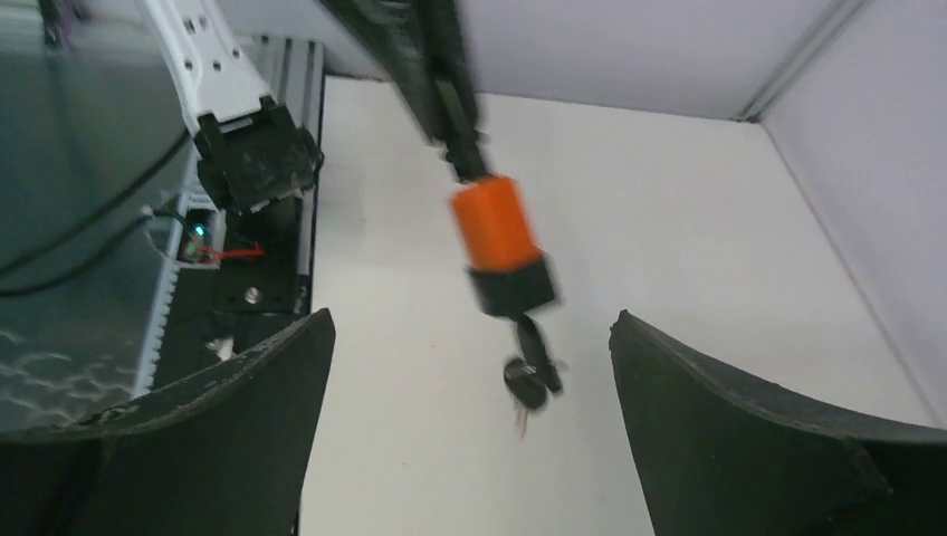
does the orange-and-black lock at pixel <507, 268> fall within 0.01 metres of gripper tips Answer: No.
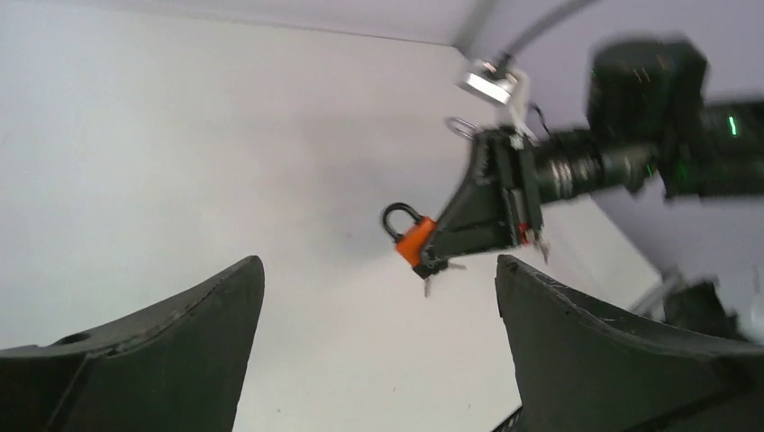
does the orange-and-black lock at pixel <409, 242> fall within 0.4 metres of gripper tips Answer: Yes.
